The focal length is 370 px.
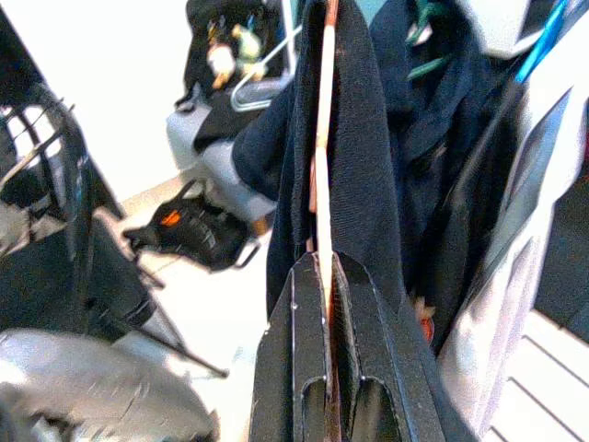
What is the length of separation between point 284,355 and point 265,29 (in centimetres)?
119.9

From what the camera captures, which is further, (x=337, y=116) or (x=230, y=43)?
(x=230, y=43)

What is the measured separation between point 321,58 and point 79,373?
419 millimetres

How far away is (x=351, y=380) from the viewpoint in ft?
0.22

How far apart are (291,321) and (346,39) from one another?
94 mm

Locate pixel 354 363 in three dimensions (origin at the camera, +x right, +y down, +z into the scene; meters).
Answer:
(0.010, 0.026, 0.066)

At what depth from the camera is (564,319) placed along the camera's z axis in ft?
3.23

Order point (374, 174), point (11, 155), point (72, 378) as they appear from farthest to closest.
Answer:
point (11, 155)
point (72, 378)
point (374, 174)

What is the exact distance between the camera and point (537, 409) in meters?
0.86

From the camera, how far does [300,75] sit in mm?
123

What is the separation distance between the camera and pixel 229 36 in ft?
3.60

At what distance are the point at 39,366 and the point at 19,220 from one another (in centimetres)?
55.0

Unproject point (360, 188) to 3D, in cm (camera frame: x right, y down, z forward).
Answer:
(2.1, -0.9, 12.3)

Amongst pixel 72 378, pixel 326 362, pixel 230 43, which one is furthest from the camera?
pixel 230 43

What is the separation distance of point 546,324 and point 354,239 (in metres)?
1.13

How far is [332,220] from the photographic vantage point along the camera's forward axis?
12.1 centimetres

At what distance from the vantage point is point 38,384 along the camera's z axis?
1.159ft

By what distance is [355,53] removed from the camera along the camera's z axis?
4.78 inches

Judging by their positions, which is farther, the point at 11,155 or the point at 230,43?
the point at 230,43

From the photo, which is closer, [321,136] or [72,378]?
[321,136]

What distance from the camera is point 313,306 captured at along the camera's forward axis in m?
0.08

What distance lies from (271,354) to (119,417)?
1.504 feet

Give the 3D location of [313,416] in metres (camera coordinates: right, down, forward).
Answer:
(0.003, 0.034, 0.062)
